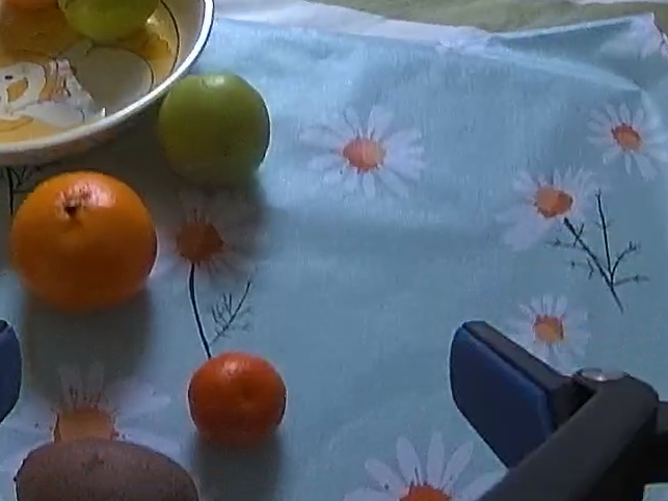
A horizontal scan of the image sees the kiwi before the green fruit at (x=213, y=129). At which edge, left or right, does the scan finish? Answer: right
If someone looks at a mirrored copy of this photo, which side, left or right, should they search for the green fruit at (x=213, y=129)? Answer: right
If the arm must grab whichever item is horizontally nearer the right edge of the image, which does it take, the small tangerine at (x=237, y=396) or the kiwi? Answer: the small tangerine
